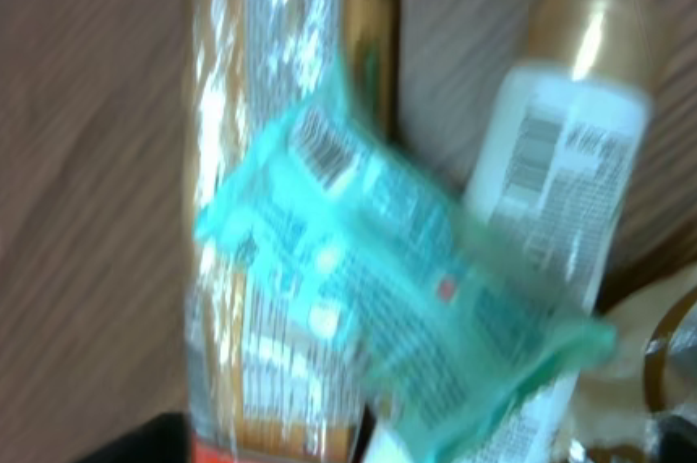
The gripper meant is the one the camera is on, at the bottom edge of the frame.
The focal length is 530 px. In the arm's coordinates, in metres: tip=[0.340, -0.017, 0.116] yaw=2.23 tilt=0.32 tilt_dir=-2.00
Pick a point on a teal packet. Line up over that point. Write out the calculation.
Teal packet: pixel (409, 285)
Where the gripper would land: (453, 338)
Error right in the picture: about -0.014 m
Error up in the picture: about 0.015 m
Picture right, in the arm's axes = (cos(yaw), sin(yaw)) = (cos(2.23), sin(2.23)) = (-0.612, 0.790)
Picture up, in the arm's axes = (-sin(yaw), cos(yaw)) = (-0.790, -0.612)
Move = error right * picture right + error up * picture up = -0.014 * (-0.612, 0.790) + 0.015 * (-0.790, -0.612) = (-0.003, -0.020) m
Goal = tip + move = (0.340, -0.017) + (-0.003, -0.020) = (0.337, -0.037) m
Distance to move = sqrt((-0.003)^2 + (-0.020)^2) = 0.02022 m
Lined up before moving (within 0.02 m)? 0.02022 >= 0.02, so no
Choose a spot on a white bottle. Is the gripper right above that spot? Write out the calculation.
White bottle: pixel (545, 191)
Where the gripper would land: (453, 338)
Error right in the picture: about 0.027 m
Error up in the picture: about 0.043 m
Picture right, in the arm's axes = (cos(yaw), sin(yaw)) = (cos(2.23), sin(2.23)) = (-0.612, 0.790)
Picture up, in the arm's axes = (-sin(yaw), cos(yaw)) = (-0.790, -0.612)
Move = error right * picture right + error up * picture up = 0.027 * (-0.612, 0.790) + 0.043 * (-0.790, -0.612) = (-0.050, -0.005) m
Goal = tip + move = (0.340, -0.017) + (-0.050, -0.005) = (0.290, -0.022) m
Distance to move = sqrt((-0.050)^2 + (-0.005)^2) = 0.050 m
Lined up (within 0.02 m)? 0.050 >= 0.02, so no
